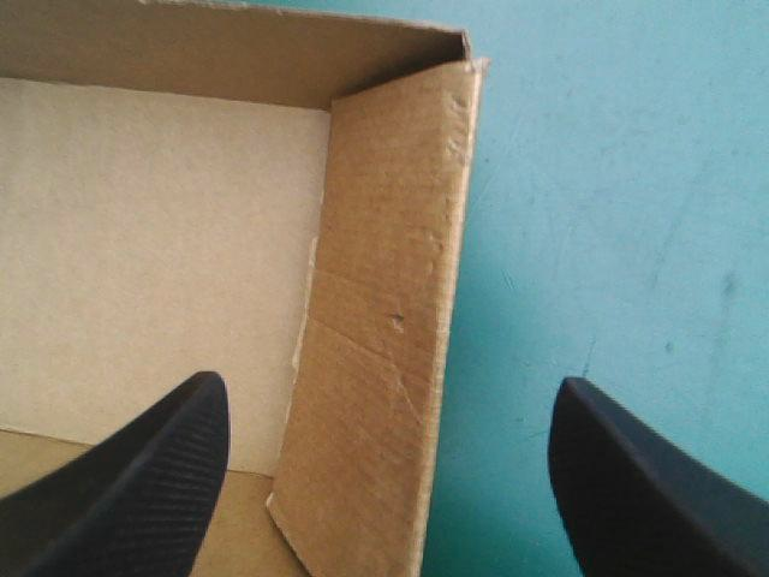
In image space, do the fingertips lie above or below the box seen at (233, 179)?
Below.
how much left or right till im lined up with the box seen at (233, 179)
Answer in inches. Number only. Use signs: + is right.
-2.9
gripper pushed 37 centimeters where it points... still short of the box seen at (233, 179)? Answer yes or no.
No.
